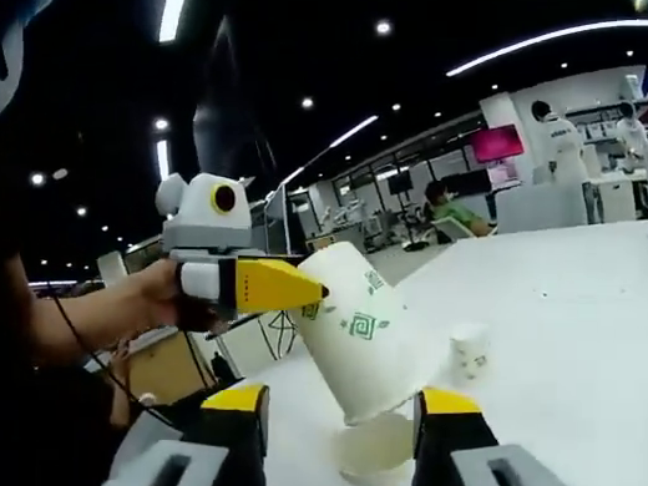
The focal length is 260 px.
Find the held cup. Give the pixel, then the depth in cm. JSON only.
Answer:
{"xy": [357, 334], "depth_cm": 11.6}

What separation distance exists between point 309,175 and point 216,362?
4454mm

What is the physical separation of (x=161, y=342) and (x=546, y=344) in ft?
7.080

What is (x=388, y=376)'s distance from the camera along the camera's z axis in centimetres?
10.9

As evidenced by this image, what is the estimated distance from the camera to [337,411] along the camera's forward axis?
352 mm

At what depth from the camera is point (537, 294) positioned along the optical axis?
0.425 m

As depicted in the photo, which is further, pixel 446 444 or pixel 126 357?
pixel 126 357

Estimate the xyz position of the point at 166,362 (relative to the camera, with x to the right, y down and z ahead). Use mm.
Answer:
(-1236, 887, 1613)

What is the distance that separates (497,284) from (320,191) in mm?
5168

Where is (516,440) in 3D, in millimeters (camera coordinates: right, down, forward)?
(208, 212, 164)

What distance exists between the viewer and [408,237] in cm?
497.3

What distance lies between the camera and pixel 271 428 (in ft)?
1.157

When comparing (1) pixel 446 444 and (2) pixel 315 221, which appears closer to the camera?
(1) pixel 446 444

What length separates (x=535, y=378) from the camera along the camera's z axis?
0.770 feet

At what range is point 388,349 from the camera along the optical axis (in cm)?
11.3

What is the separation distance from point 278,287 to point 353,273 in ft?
0.124

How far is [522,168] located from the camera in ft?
12.097
